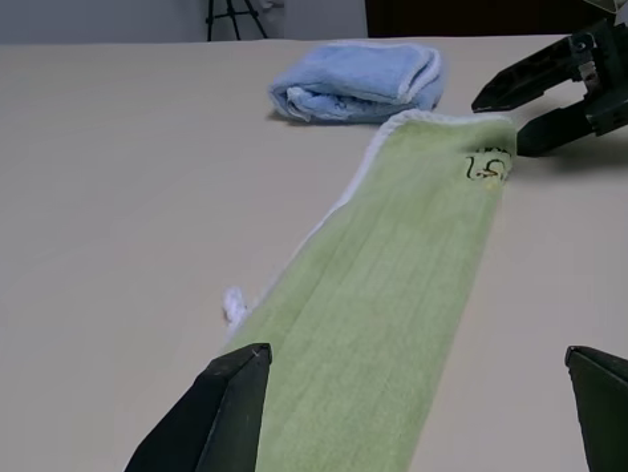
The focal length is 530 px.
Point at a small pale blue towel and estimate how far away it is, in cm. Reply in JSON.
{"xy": [356, 83], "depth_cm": 48.9}
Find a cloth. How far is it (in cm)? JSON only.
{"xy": [359, 318], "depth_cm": 30.0}
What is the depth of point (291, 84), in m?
0.515
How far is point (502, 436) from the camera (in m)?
0.236
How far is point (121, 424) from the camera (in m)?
0.260
